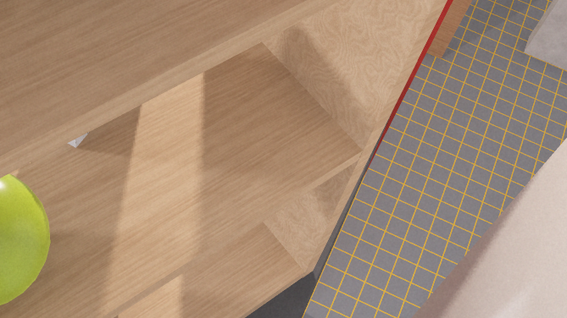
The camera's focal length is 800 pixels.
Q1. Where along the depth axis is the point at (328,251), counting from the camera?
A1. 73.5 centimetres

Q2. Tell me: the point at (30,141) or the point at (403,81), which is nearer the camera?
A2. The point at (30,141)

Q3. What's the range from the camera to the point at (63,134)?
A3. 27.6 centimetres

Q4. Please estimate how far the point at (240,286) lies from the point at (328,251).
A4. 9.5 centimetres

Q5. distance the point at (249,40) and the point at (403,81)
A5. 18.6 centimetres

